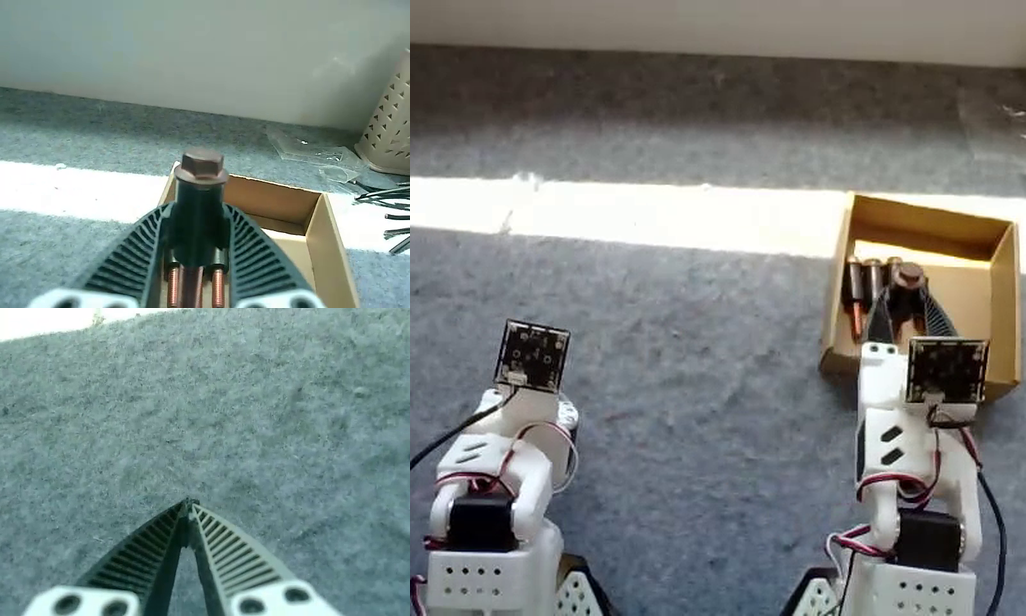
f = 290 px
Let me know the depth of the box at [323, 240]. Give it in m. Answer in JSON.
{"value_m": 0.258}

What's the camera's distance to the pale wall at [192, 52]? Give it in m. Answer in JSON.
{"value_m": 0.427}

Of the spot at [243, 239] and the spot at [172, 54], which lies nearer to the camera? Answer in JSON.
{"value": "spot at [243, 239]"}

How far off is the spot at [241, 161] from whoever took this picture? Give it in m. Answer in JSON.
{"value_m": 0.389}

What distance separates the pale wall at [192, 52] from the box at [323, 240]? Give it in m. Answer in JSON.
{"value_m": 0.310}

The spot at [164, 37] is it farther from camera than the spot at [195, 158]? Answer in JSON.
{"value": true}

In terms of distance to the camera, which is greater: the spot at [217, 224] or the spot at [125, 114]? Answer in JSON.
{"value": "spot at [125, 114]"}

